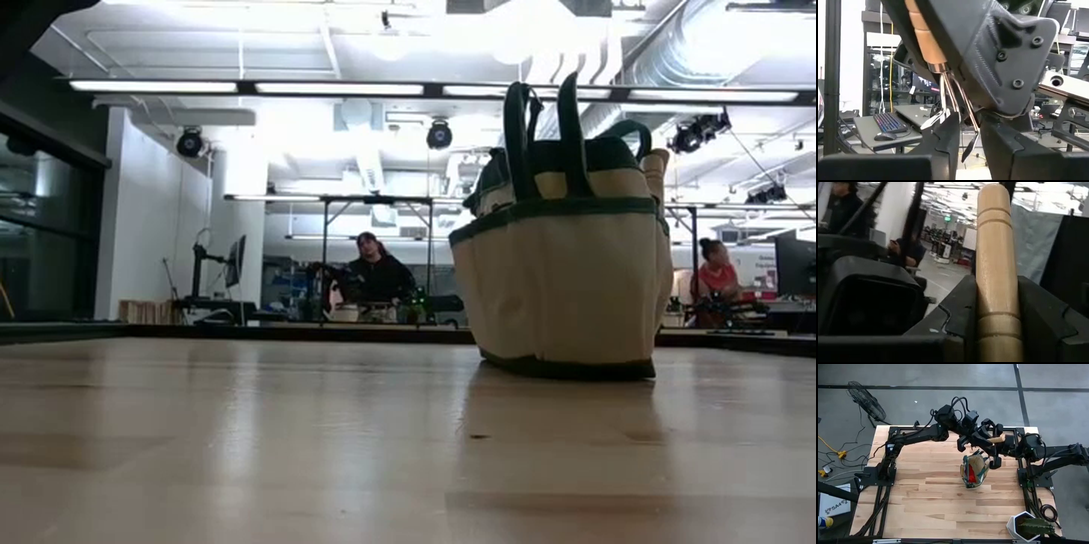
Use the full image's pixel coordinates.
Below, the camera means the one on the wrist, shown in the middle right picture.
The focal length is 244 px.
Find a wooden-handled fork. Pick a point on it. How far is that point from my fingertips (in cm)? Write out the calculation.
Where the fingertips would meet: pixel (993, 290), depth ≈ 11.0 cm
Wooden-handled fork: pixel (996, 261), depth ≈ 9.9 cm
Ahead = object depth − fingertip depth = 9.9 − 11.0 = -1.1 cm
Right of the fingertips ≈ 0.0 cm
Down from the fingertips ≈ -1.4 cm
Total distance = √(ahead² + right² + down²) = √((-1.1)² + 0.0² + (-1.4)²) = 1.8 cm
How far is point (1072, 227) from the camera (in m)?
1.626
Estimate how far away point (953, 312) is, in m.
0.071
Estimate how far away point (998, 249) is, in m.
0.102
